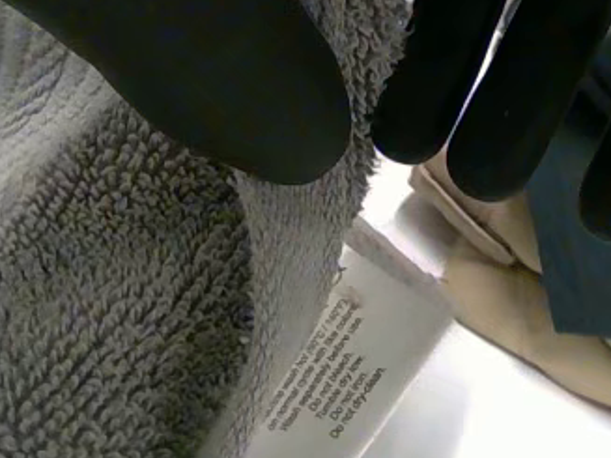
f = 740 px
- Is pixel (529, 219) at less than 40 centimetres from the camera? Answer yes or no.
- Yes
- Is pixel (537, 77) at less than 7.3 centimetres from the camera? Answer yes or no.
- No
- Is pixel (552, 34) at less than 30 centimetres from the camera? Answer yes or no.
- Yes
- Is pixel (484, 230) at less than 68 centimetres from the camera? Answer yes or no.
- Yes
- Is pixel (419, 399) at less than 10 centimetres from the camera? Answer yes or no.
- No
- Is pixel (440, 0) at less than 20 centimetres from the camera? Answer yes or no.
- Yes
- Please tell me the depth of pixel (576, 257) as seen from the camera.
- It's roughly 24 centimetres from the lens.
